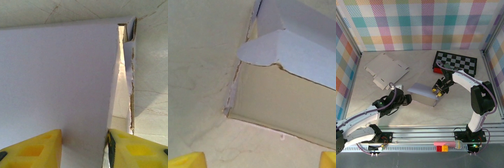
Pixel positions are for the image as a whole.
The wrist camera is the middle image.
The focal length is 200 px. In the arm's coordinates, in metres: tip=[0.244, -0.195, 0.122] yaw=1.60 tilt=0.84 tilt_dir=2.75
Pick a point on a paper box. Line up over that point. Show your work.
Paper box: pixel (331, 65)
Where the gripper would land: (215, 155)
Error right in the image ~ 0.039 m
Error up in the image ~ 0.052 m
Image right, in the arm's axes = (cos(yaw), sin(yaw)) = (cos(1.60), sin(1.60)) = (-0.029, 1.000)
Image up, in the arm's axes = (-sin(yaw), cos(yaw)) = (-1.000, -0.029)
Move = error right * image right + error up * image up = 0.039 * (-0.029, 1.000) + 0.052 * (-1.000, -0.029) = (-0.053, 0.037) m
Goal = tip + move = (0.244, -0.195) + (-0.053, 0.037) = (0.191, -0.158) m
Length of the move = sqrt((-0.053)**2 + 0.037**2) = 0.065 m
Lined up before the move (within 0.02 m)? 0.065 >= 0.02, so no
